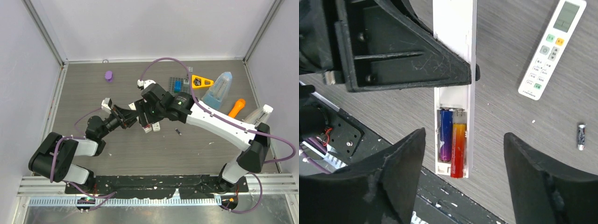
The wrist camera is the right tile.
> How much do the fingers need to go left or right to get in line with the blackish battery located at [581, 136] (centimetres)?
right: 18.4 centimetres
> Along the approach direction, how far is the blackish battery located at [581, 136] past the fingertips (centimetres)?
9.2 centimetres
